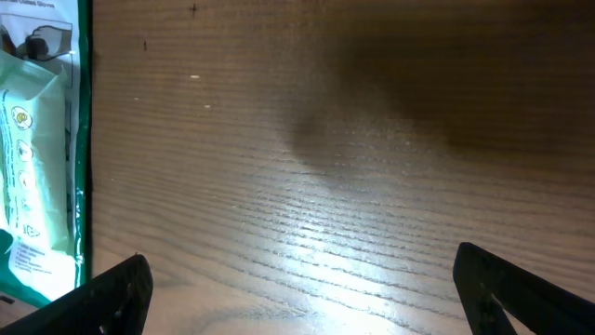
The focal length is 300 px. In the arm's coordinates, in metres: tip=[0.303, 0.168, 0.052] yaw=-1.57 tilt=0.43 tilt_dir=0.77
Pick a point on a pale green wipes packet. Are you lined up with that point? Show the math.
Pale green wipes packet: at (32, 87)
Going straight down, the gripper lands at: (333, 219)
Offset right in the picture ≈ -0.165 m
Offset up in the picture ≈ 0.069 m
Picture right, in the arm's axes = (cos(yaw), sin(yaw)) = (cos(-1.57), sin(-1.57)) = (0.001, -1.000)
Picture up, in the arm's axes = (-sin(yaw), cos(yaw)) = (1.000, 0.001)
Move = offset right × picture right + offset up × picture up = -0.165 × (0.001, -1.000) + 0.069 × (1.000, 0.001) = (0.069, 0.165) m
Goal = tip + move = (0.303, 0.168) + (0.069, 0.165) = (0.372, 0.333) m
Length of the move = √(0.069² + 0.165²) = 0.179 m
Lined up (within 0.02 m)? 0.179 ≥ 0.02, so no
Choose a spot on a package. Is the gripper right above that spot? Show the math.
Package: at (44, 24)
Going straight down, the gripper lands at: (333, 219)
Offset right in the picture ≈ -0.176 m
Offset up in the picture ≈ 0.108 m
Picture right, in the arm's axes = (cos(yaw), sin(yaw)) = (cos(-1.57), sin(-1.57)) = (0.001, -1.000)
Picture up, in the arm's axes = (-sin(yaw), cos(yaw)) = (1.000, 0.001)
Move = offset right × picture right + offset up × picture up = -0.176 × (0.001, -1.000) + 0.108 × (1.000, 0.001) = (0.108, 0.176) m
Goal = tip + move = (0.303, 0.168) + (0.108, 0.176) = (0.411, 0.344) m
Length of the move = √(0.108² + 0.176²) = 0.206 m
Lined up (within 0.02 m)? 0.206 ≥ 0.02, so no
